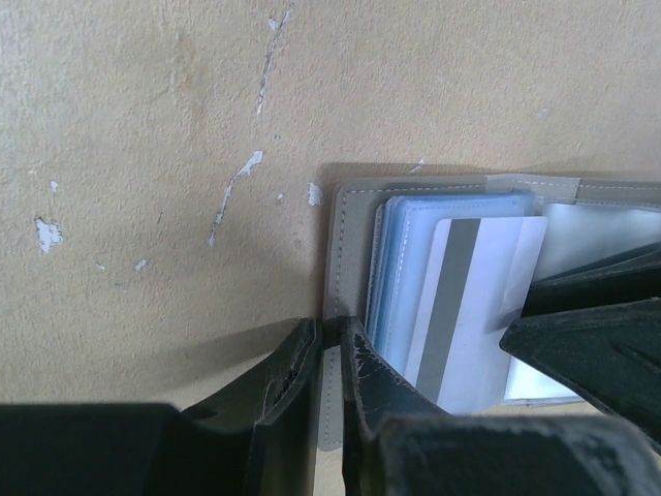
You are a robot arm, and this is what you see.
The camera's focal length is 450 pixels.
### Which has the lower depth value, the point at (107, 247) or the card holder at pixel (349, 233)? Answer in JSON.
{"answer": "point at (107, 247)"}

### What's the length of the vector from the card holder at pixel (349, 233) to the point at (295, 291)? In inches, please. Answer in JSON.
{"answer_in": 1.0}

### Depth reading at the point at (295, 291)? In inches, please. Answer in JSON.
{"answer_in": 5.7}

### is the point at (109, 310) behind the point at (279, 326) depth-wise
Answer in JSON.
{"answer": false}

